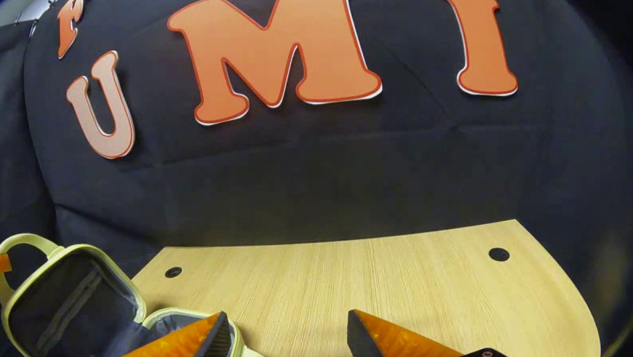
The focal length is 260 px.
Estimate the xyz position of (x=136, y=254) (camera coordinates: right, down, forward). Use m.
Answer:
(-0.606, 0.281, 0.676)

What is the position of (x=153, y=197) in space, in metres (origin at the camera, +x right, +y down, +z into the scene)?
(-0.425, 0.047, 0.576)

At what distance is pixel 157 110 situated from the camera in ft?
1.526

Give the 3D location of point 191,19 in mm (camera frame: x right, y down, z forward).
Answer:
(-229, -373, 374)

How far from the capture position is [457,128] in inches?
17.76

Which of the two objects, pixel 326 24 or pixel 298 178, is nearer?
pixel 326 24

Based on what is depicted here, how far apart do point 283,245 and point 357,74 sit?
498 mm

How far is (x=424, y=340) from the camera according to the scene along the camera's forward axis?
0.095 meters

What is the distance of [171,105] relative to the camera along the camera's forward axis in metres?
0.460

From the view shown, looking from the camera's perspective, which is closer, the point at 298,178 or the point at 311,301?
the point at 311,301

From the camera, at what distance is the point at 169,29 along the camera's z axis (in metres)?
0.383

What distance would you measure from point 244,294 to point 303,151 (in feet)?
1.207

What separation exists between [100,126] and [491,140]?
929 millimetres

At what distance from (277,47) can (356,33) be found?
140 mm

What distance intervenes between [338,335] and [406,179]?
0.370 metres

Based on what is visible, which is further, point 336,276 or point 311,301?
point 336,276

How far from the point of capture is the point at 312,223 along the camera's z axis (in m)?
0.604

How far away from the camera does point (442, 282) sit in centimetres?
44.0

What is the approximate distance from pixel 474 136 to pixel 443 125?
8.2cm

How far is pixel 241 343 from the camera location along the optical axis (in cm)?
30.4

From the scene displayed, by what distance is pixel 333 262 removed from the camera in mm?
566
